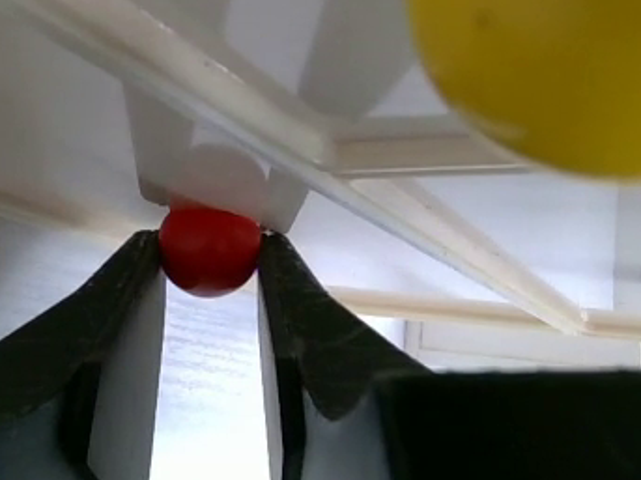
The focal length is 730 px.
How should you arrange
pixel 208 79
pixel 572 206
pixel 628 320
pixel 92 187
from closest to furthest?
pixel 208 79
pixel 572 206
pixel 92 187
pixel 628 320

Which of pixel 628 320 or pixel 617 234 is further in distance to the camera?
pixel 628 320

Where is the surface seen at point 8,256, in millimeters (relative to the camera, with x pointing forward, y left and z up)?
(140, 62, -4)

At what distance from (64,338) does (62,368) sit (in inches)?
0.41

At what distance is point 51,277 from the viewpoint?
14.9 cm

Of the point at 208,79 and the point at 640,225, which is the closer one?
the point at 208,79

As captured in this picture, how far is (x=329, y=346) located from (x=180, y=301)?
0.107 m

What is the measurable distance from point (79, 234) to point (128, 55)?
9.8cm

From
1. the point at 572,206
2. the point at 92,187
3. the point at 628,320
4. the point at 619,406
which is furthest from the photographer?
the point at 628,320

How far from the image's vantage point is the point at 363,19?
6.1cm

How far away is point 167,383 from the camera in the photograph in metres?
0.184

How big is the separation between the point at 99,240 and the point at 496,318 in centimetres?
12.1

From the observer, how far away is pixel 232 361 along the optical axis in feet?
0.683

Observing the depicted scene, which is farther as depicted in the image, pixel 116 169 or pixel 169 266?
pixel 169 266

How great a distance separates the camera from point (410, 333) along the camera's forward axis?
0.317m

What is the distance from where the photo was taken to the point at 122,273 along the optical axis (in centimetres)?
11.4

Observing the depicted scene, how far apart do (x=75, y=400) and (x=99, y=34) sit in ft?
0.117

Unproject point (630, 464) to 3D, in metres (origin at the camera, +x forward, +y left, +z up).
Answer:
(0.034, -0.013, -0.009)

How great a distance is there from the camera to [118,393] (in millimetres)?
94

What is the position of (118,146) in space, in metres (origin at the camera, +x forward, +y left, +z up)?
(0.097, 0.028, 0.013)

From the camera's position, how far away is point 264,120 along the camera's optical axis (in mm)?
75

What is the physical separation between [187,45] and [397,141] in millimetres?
25

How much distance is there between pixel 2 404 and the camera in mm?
64
